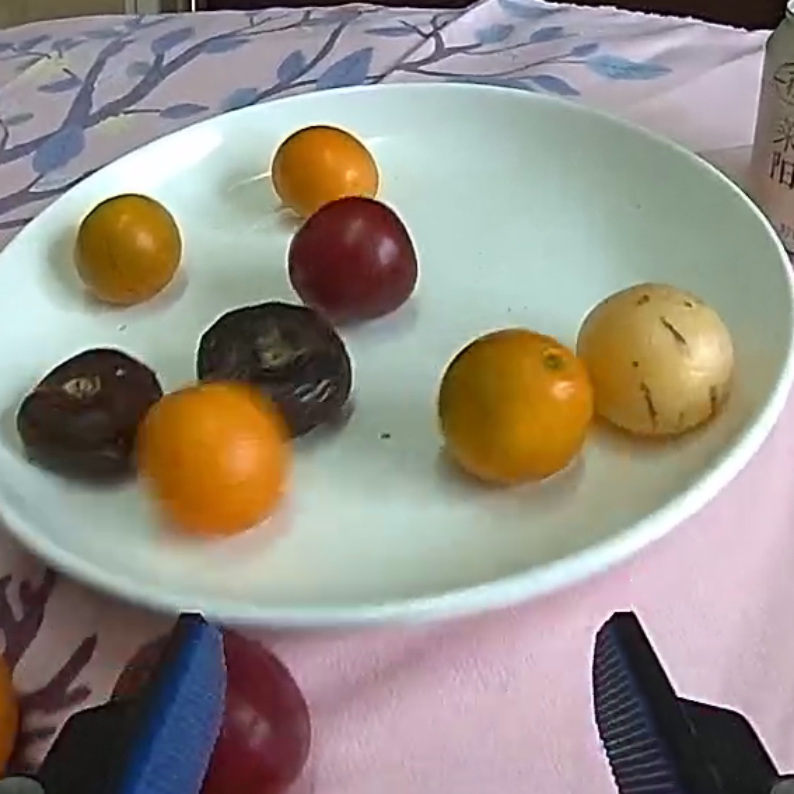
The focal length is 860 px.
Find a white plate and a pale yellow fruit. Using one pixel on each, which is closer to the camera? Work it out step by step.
White plate: pixel (534, 203), depth ≈ 31.3 cm
Pale yellow fruit: pixel (658, 349), depth ≈ 20.6 cm
Comparison: 20.6 < 31.3
Closer: pale yellow fruit
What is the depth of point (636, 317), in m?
0.21
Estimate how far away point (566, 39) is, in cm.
44.8
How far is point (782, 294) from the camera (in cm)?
22.7
